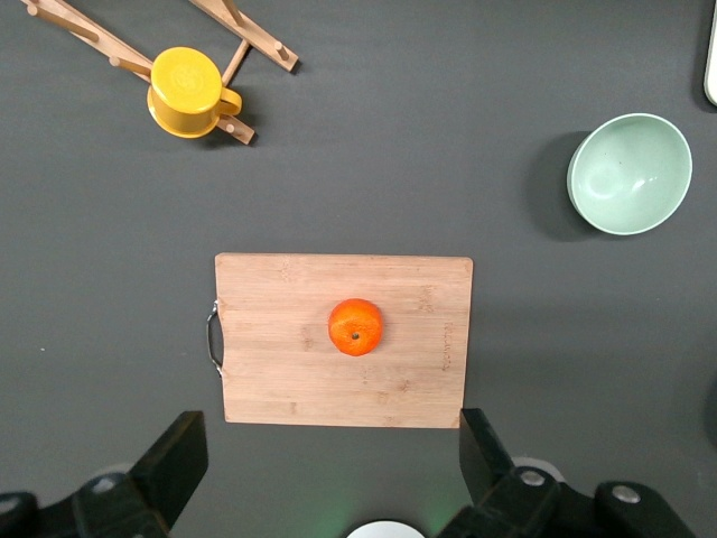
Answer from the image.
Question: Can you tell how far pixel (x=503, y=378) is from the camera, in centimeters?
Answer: 59.8 cm or so.

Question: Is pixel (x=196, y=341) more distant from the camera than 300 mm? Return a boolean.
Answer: true

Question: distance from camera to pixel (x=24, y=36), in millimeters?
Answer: About 520 mm.

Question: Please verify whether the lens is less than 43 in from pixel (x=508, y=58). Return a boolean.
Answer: true

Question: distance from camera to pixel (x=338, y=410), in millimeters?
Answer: Its depth is about 602 mm.

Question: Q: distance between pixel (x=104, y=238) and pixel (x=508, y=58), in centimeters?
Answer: Estimated: 55.8 cm.

